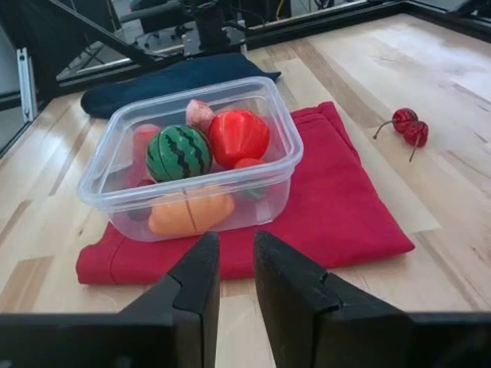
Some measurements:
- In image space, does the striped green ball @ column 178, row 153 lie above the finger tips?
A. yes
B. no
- A.
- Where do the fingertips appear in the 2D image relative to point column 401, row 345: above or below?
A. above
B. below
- A.
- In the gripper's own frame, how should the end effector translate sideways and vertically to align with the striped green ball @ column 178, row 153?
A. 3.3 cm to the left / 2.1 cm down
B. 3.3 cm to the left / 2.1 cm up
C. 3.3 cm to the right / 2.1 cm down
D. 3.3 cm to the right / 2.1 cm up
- A.
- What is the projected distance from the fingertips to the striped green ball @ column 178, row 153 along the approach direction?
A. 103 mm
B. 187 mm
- B.
